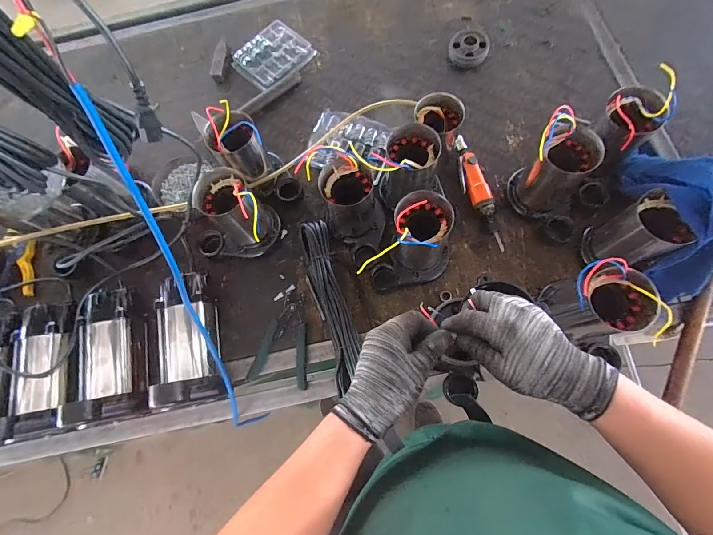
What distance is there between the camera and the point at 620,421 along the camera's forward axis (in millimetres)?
334

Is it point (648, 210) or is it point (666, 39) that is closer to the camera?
point (648, 210)

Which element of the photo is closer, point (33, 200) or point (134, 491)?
point (33, 200)

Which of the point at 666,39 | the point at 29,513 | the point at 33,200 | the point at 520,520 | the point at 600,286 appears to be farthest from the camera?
the point at 29,513

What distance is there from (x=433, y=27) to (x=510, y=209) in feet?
1.73

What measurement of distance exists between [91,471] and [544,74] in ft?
6.51

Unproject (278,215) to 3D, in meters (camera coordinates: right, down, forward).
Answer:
(-0.164, -0.108, 0.736)

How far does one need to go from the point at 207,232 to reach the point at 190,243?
43 mm

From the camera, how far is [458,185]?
72.7 centimetres

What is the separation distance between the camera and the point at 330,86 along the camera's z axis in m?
0.86

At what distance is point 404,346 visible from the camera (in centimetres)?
38.9

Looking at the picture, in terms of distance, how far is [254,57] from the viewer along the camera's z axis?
2.871 feet

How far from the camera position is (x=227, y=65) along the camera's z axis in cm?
87.0

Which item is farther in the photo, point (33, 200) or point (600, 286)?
point (33, 200)

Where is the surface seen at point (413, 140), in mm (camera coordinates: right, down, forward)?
(104, -233, 646)

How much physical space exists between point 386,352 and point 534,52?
0.84 m

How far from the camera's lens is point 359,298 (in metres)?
0.70

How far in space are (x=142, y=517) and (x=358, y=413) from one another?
4.901 feet

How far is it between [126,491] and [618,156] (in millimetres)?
1868

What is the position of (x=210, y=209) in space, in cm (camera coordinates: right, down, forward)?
(-26.5, -10.6, 63.7)

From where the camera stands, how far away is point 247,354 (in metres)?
0.67

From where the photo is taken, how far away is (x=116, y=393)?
606 mm

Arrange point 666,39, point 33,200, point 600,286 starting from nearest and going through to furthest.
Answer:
point 600,286
point 33,200
point 666,39
